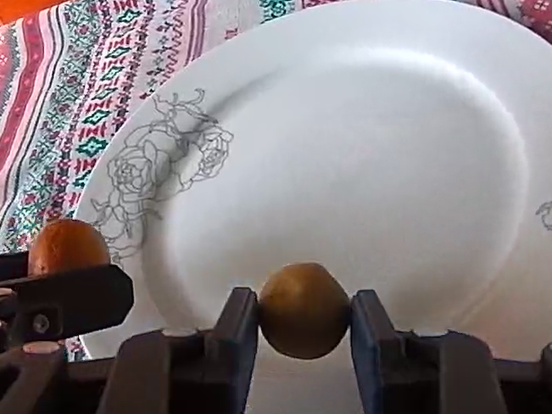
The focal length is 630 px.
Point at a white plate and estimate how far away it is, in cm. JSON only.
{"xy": [424, 149], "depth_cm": 22.6}
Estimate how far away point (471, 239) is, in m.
0.192
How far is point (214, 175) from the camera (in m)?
0.254
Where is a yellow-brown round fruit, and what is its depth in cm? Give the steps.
Pixel: (301, 303)
Endpoints: (304, 263), (304, 358)
Apparent span = 358 - 263 = 95 px
Actual span ≈ 2.1 cm
Depth = focal length · actual span / apparent span = 630 · 2.1 / 95 = 13.9 cm
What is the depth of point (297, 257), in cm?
21.5
